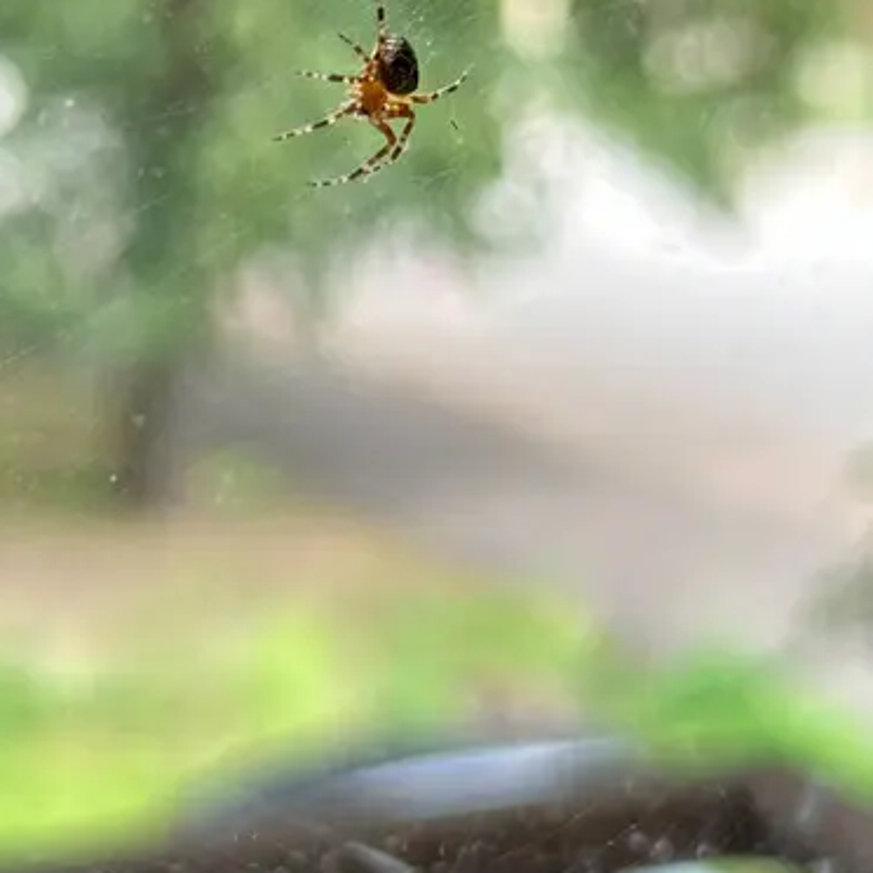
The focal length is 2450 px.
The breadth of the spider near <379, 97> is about 20 mm.
